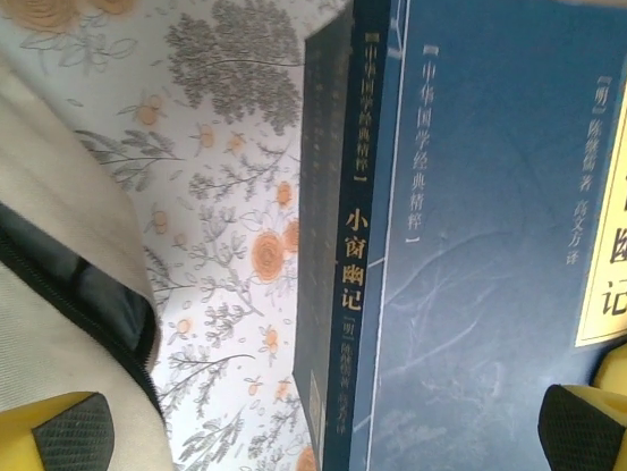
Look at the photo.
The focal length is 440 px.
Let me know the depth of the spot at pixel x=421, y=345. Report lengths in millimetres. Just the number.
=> 126
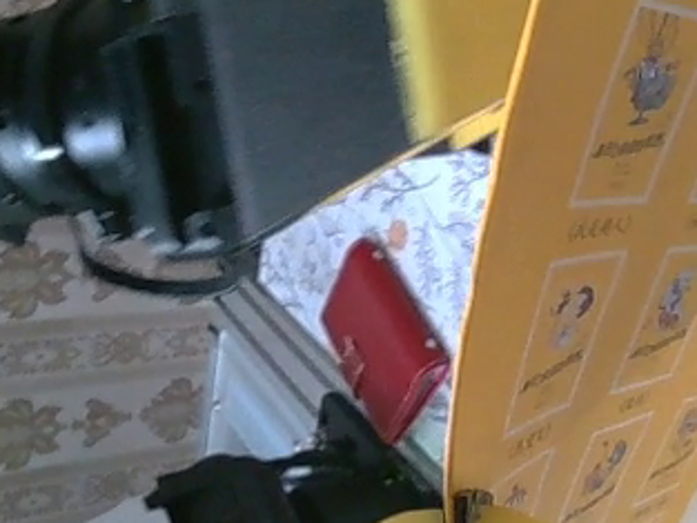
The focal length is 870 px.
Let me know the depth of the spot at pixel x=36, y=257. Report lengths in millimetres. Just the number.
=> 702
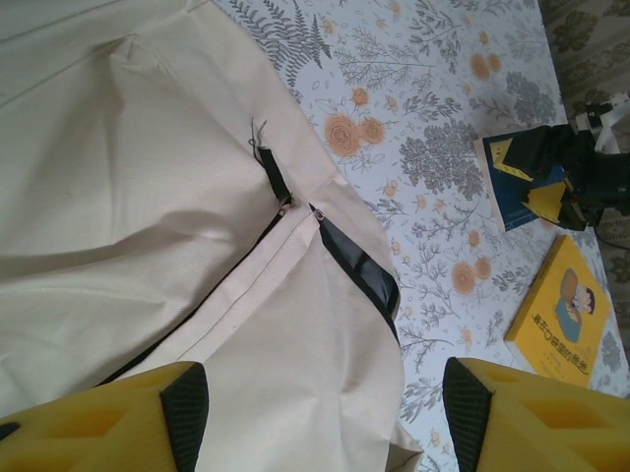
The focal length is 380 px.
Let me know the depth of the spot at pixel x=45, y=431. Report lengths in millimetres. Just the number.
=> 62
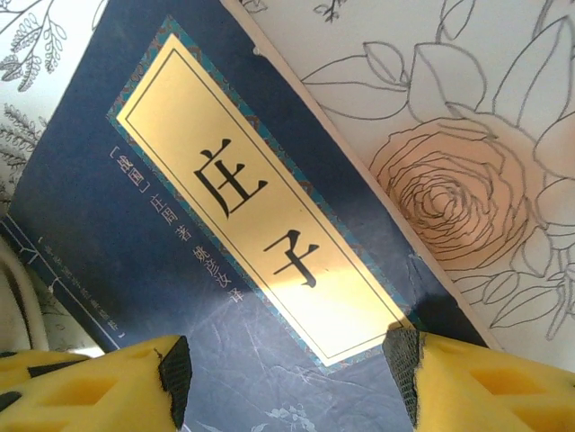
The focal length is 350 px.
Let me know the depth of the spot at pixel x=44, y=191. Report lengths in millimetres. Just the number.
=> 119
